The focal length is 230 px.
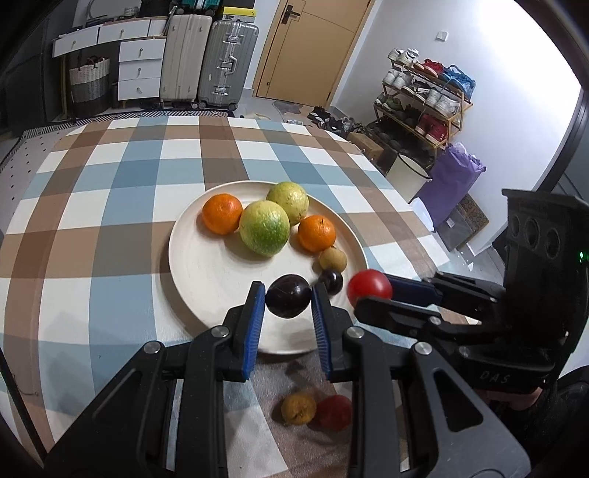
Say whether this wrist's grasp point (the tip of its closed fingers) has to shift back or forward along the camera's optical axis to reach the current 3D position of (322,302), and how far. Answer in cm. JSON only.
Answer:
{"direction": "back", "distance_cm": 3.1}

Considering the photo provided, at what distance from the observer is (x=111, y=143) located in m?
0.305

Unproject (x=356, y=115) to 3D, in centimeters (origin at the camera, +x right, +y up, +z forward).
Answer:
(71.3, 120.6, 209.4)

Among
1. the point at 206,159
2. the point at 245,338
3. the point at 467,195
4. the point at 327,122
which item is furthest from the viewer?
the point at 327,122

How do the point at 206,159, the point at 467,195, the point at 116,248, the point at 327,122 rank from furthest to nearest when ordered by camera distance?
the point at 327,122, the point at 467,195, the point at 206,159, the point at 116,248

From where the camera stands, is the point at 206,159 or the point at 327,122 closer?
the point at 206,159

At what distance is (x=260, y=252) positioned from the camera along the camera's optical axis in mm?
231

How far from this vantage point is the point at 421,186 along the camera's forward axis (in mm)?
1301

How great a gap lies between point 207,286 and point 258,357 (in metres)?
0.083

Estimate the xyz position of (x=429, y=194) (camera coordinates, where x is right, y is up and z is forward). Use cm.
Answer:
(96.0, 24.0, 131.4)

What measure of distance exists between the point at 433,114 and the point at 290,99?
1569mm

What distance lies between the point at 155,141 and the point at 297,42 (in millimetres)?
2214

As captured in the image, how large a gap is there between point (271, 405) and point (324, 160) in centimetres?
45.0

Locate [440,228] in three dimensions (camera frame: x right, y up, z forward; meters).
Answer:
(1.134, 0.005, 1.415)

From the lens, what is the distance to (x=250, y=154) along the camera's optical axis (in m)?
0.398

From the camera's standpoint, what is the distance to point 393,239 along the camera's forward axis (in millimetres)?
357

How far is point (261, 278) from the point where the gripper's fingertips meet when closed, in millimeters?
106

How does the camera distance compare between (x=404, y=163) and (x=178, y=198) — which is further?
(x=404, y=163)

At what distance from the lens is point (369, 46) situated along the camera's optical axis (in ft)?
5.534

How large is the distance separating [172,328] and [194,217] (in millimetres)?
124

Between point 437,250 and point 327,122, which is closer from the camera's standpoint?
point 437,250

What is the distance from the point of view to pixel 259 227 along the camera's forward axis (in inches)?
8.58

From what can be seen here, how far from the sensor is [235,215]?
23.6cm

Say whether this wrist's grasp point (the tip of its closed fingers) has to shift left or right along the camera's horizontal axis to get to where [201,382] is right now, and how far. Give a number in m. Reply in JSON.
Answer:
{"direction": "left", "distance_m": 0.025}

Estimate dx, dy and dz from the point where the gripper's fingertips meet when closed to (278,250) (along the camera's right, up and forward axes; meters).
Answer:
(-0.010, 0.013, 0.104)

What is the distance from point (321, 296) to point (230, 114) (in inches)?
76.30

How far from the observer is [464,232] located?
1.258 meters
